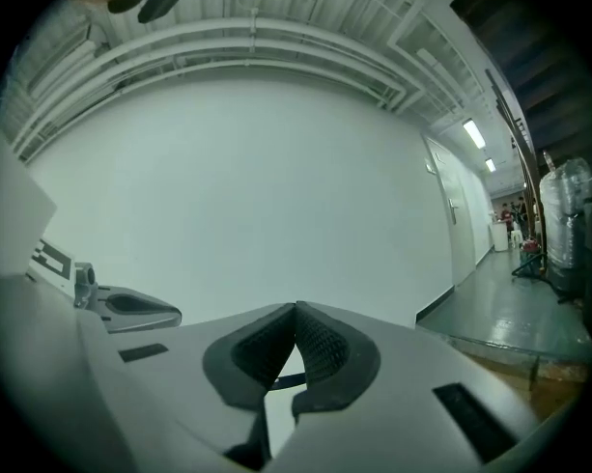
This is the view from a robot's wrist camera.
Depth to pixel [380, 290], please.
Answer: Depth: 91.5 cm.
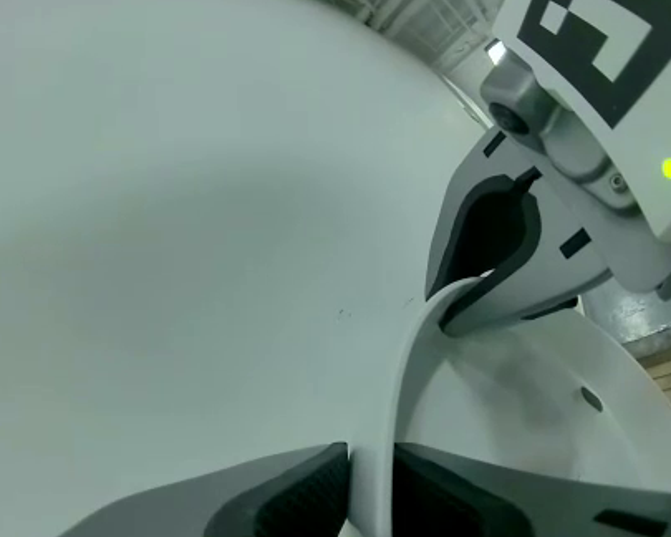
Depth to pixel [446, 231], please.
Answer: Depth: 14.8 cm.
